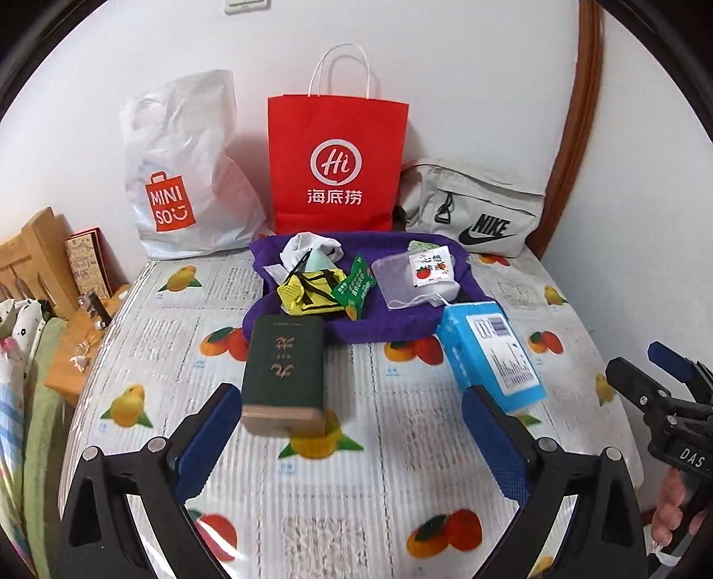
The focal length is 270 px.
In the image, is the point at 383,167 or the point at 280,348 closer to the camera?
the point at 280,348

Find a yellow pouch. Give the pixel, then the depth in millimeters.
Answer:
(308, 292), 352 millimeters

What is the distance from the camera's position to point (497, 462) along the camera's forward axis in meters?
0.074

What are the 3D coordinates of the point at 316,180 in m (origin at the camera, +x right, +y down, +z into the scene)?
(-0.061, -0.222, 0.432)

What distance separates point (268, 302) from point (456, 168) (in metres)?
0.408

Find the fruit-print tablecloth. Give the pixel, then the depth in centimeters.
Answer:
[348,511], 20.2 centimeters

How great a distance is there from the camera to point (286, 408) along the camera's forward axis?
0.214 metres

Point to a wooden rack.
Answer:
[26, 254]

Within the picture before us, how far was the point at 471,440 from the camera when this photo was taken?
26.0 centimetres

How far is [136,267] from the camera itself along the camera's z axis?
0.605 m

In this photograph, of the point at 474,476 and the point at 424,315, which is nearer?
the point at 474,476

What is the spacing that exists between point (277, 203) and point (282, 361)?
33.1 centimetres

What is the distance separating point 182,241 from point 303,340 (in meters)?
0.314

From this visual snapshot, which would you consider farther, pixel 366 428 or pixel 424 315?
pixel 424 315

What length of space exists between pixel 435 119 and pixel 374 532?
2.266 feet

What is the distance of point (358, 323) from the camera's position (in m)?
0.327

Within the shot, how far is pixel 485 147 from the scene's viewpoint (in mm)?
510

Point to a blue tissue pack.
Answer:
(490,351)

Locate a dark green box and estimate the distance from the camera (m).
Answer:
(282, 369), 0.239 m

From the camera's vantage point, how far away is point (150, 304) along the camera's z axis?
357mm

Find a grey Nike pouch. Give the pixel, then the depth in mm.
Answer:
(477, 209), 470 mm

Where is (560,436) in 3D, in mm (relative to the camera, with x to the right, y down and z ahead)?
(277, 168, 254)

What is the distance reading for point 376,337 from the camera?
1.120ft
